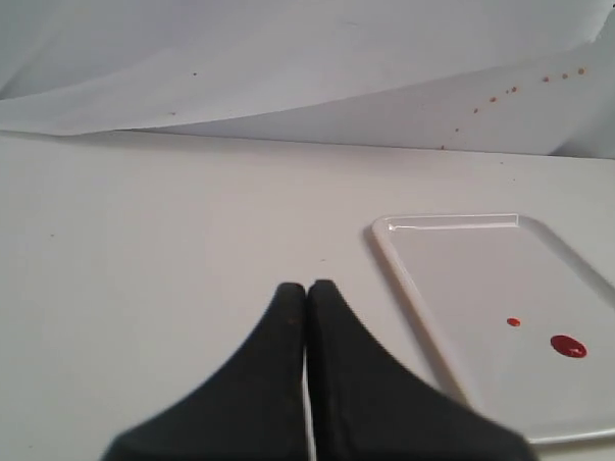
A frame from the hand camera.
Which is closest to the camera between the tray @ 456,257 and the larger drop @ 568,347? The larger drop
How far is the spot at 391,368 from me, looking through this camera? ~0.082 m
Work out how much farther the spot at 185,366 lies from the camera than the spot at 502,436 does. ~0.288 m
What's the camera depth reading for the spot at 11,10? ~0.540 m
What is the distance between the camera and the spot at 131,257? ~0.447 m
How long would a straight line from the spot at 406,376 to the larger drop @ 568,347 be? ~0.382 m
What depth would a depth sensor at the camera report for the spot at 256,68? ~0.592 m
